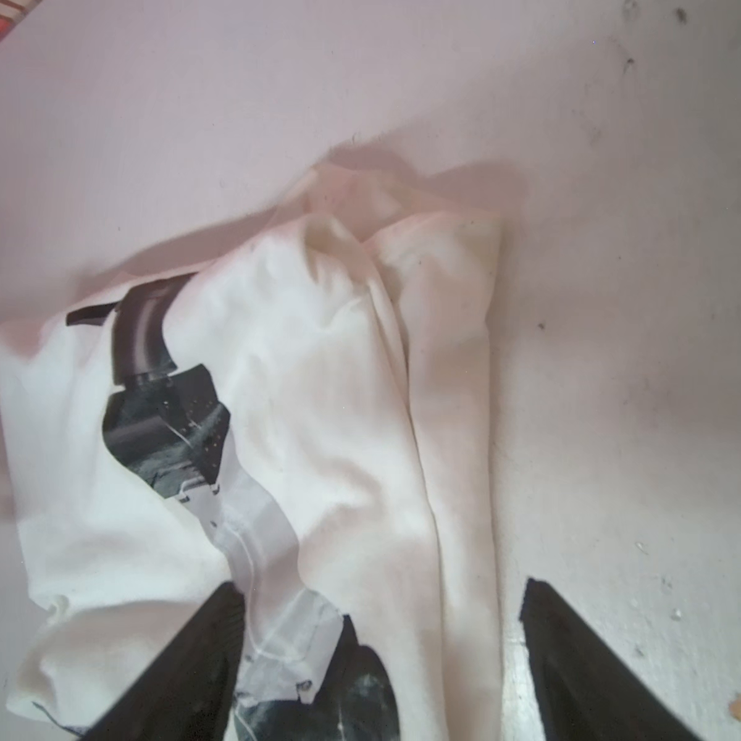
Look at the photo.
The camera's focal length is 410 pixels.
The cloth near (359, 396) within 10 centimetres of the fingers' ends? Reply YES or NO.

YES

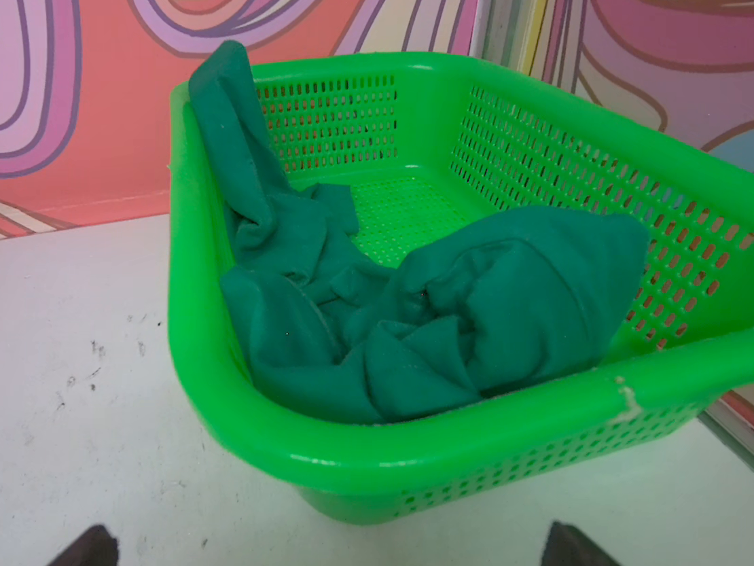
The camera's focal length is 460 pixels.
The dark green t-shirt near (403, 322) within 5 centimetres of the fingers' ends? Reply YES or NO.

NO

